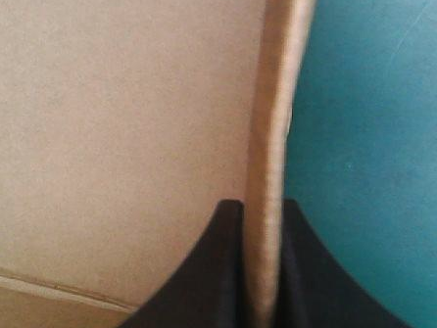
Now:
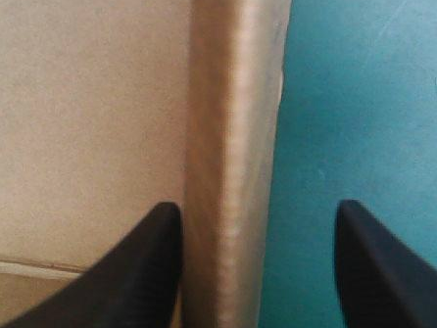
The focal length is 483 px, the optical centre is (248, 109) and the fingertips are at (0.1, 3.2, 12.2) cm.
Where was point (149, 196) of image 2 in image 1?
[201, 198]
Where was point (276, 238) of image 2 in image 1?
[308, 223]
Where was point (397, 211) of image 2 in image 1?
[419, 203]
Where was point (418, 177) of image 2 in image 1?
out of view
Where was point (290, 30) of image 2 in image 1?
[320, 39]
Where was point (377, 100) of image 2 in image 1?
[400, 100]
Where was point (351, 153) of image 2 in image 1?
[375, 147]
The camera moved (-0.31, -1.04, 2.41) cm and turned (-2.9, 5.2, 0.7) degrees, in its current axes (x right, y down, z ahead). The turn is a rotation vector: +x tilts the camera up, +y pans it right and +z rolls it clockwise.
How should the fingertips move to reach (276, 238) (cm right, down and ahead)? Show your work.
In image 1: (308, 223)
Lens distortion: small
Corrected for the turn = (308, 223) rotated by (2.9, -5.2, -0.7) degrees = (265, 196)
Disparity in y = 196 - 238 = -42 px
Pixels from centre = 196 - 109 = 87 px
Depth = (focal length · move down - pixels from centre · move ahead) / disparity = (483 · (-1.04) - 87 · 2.41) / (-42) = (-502.32 - 209.67) / (-42) = -711.99 / (-42) = 17.0 cm
Right of the camera = (x - centre x) · depth / focal length = (276 - 248) · 17.0 / 483 = 1.0 cm
Down from the camera = (y - centre y) · depth / focal length = (238 - 109) · 17.0 / 483 = 4.5 cm
Offset = (right, down, depth) - fingertips = (1.0, 4.5, 17.0) - (0.1, 3.2, 12.2) = (0.9, 1.3, 4.8) cm
Between the fingers? no
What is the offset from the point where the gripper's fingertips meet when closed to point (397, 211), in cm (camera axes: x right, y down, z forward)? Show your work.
In image 1: (419, 203)
Lens distortion: small
Corrected for the turn = (419, 203) rotated by (2.9, -5.2, -0.7) degrees = (371, 174)
Disparity in y = 174 - 211 = -37 px
Pixels from centre = 174 - 109 = 65 px
Depth = (focal length · move down - pixels from centre · move ahead) / disparity = (483 · (-1.04) - 65 · 2.41) / (-37) = (-502.32 - 156.65) / (-37) = -658.97 / (-37) = 17.8 cm
Right of the camera = (x - centre x) · depth / focal length = (397 - 248) · 17.8 / 483 = 5.5 cm
Down from the camera = (y - centre y) · depth / focal length = (211 - 109) · 17.8 / 483 = 3.8 cm
Offset = (right, down, depth) - fingertips = (5.5, 3.8, 17.8) - (0.1, 3.2, 12.2) = (5.4, 0.6, 5.6) cm
Between the fingers? no
